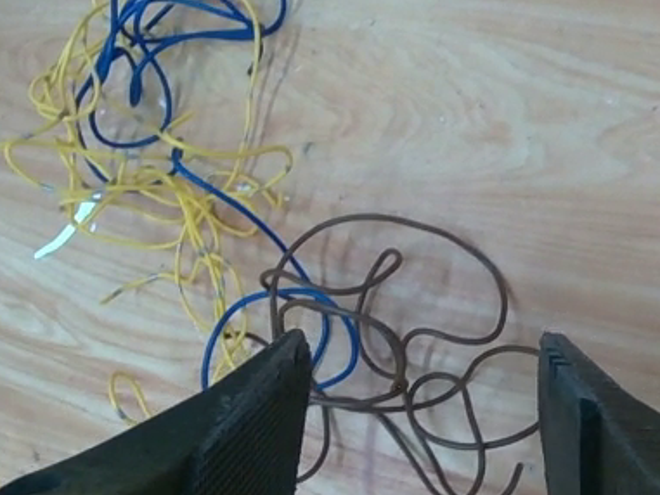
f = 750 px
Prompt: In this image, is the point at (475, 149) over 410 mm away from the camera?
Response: nope

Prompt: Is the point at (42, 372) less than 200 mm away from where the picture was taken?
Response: nope

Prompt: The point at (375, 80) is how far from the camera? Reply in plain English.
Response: Approximately 241 mm.

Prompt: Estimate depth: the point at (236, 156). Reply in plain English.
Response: I'd estimate 257 mm.

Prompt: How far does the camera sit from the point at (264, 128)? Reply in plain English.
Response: About 255 mm from the camera.

